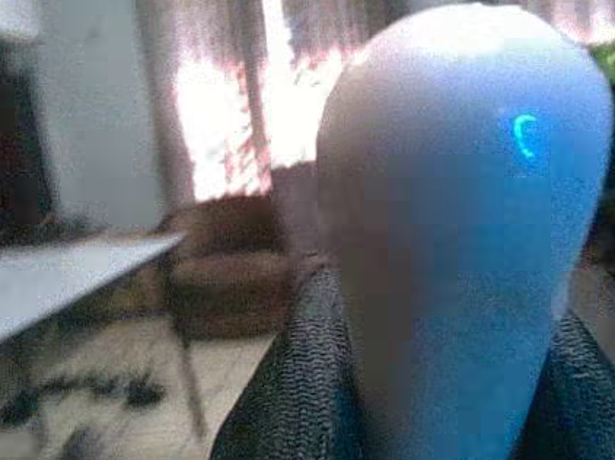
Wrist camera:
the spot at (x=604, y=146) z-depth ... 0.059 m
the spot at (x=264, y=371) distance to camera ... 0.066 m
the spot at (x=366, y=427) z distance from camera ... 0.064 m
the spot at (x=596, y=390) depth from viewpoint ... 0.060 m
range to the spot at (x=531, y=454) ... 0.064 m
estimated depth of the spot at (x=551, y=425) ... 0.061 m
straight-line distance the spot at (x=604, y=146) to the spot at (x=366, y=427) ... 0.039 m
